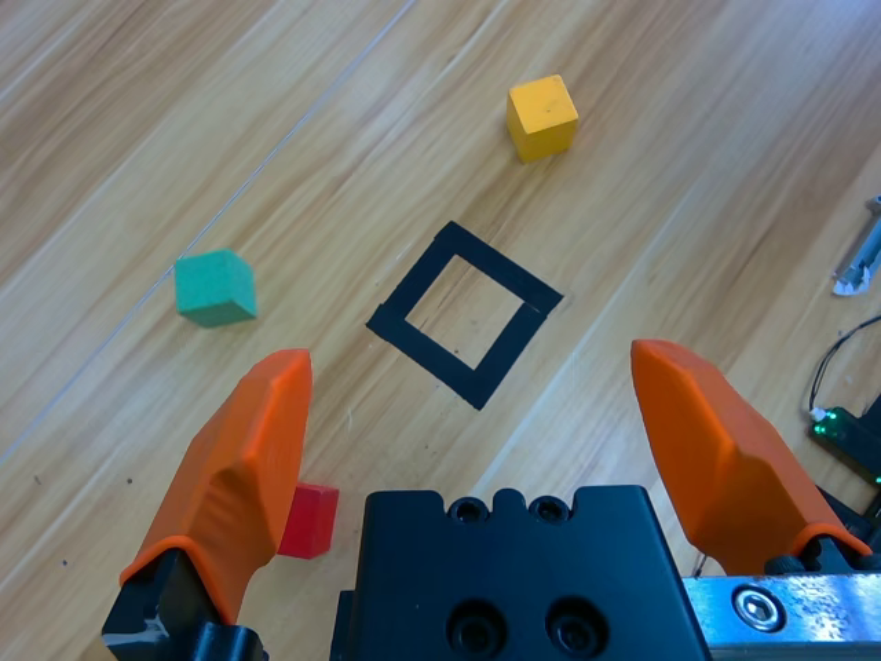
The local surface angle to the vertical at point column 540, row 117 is 89 degrees.
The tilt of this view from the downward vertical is 16 degrees.
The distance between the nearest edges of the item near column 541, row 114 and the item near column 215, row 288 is 21.5 cm.
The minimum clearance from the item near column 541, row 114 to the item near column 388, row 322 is 6.6 cm.
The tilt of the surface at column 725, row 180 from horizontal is 0 degrees.
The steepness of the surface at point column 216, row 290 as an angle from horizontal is 1 degree.
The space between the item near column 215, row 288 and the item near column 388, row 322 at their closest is 7.9 cm.
